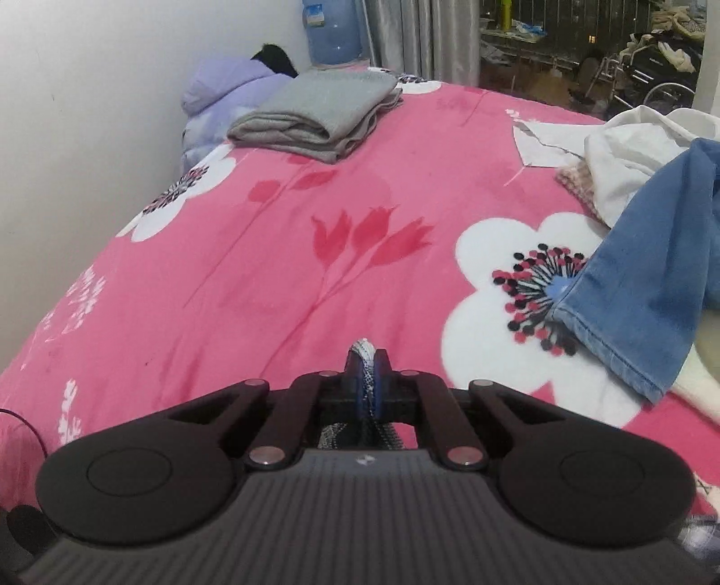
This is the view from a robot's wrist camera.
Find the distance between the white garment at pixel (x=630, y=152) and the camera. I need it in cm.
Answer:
Around 29.1 cm.
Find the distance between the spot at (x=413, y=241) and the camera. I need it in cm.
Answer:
Around 32.5 cm.
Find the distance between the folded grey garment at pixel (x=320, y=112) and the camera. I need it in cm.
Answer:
Around 43.9 cm.
